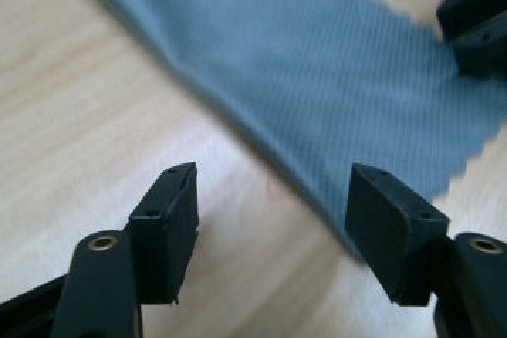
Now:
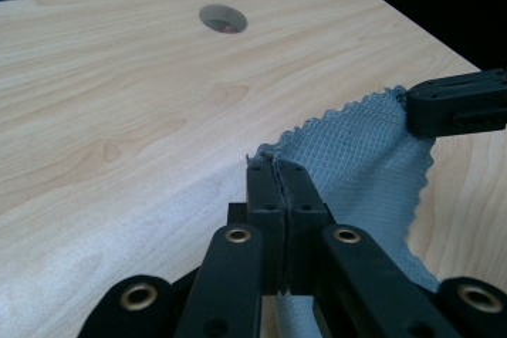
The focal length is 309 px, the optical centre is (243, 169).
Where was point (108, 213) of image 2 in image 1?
out of view
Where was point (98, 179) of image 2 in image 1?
out of view
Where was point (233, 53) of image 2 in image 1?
out of view
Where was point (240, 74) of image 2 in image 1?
out of view
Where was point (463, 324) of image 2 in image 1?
on the gripper
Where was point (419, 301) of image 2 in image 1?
on the gripper
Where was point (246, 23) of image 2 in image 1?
out of view
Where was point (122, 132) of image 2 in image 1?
out of view
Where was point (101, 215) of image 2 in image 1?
out of view
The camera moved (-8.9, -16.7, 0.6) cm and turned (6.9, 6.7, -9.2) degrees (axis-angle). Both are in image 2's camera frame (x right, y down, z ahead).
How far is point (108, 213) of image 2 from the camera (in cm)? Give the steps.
Match in image 1: out of view, so can't triangulate
Estimated depth ≈ 18.0 cm
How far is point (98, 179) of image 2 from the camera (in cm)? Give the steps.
Match in image 1: out of view, so can't triangulate
Estimated depth ≈ 19.0 cm
